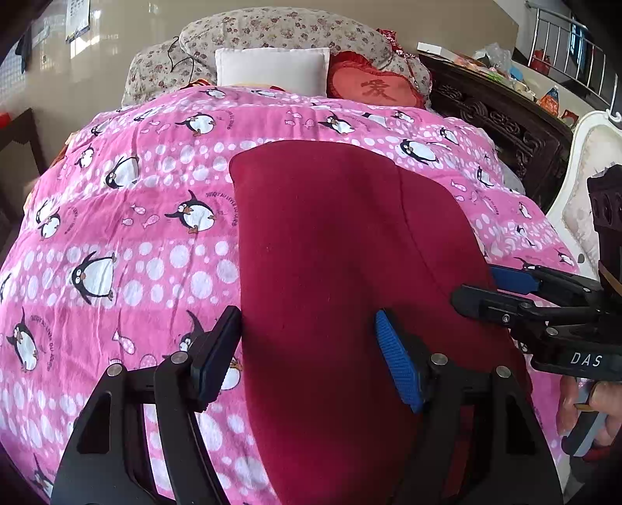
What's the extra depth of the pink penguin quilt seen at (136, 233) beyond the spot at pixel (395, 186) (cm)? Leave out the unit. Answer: 3.2
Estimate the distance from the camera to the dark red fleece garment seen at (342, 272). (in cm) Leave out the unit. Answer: 11.5
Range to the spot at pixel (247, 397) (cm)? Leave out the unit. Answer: 9.3
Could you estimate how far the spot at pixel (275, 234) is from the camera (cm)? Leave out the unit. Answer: 11.9
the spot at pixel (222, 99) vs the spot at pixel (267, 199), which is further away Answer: spot at pixel (222, 99)
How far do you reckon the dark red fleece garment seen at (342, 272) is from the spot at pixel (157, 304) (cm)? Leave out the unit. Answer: 14.1
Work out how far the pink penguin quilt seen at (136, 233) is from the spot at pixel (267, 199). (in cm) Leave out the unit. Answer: 15.3
